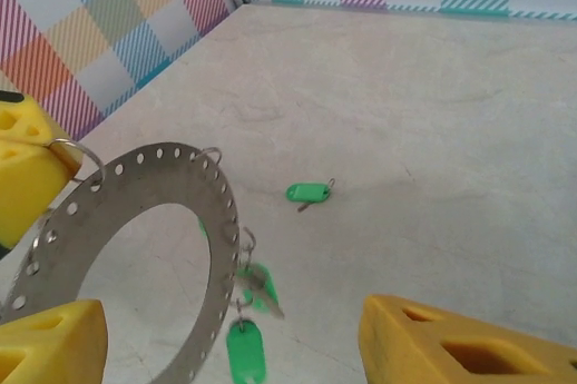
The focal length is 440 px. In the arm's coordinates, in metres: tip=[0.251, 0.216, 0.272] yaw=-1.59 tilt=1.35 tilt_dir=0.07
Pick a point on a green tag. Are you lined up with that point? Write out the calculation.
Green tag: pixel (312, 194)
Spot straight below the gripper: below the image
Error right in the image: about -0.004 m
Error up in the image: about 0.272 m
Image right, in the arm's axes = (cos(yaw), sin(yaw)) = (cos(-1.59), sin(-1.59)) = (-0.019, -1.000)
Image up, in the arm's axes = (-sin(yaw), cos(yaw)) = (1.000, -0.019)
Move = error right * image right + error up * image up = -0.004 * (-0.019, -1.000) + 0.272 * (1.000, -0.019) = (0.272, -0.001) m
Goal = tip + move = (0.251, 0.216) + (0.272, -0.001) = (0.523, 0.215) m
Distance to move = sqrt(0.272^2 + (-0.001)^2) = 0.272 m
Lined up (within 0.02 m)? 0.272 >= 0.02, so no
